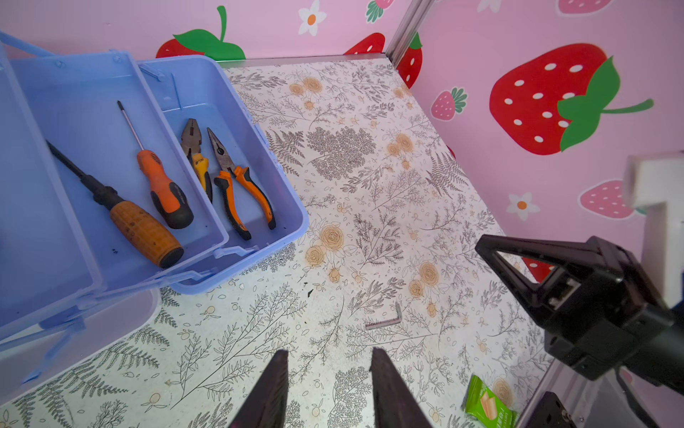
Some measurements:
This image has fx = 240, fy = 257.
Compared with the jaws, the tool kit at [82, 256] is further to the left in the image.
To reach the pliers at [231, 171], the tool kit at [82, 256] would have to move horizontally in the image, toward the right.
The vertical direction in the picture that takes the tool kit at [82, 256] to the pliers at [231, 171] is up.
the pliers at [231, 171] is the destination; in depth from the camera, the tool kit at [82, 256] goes farther
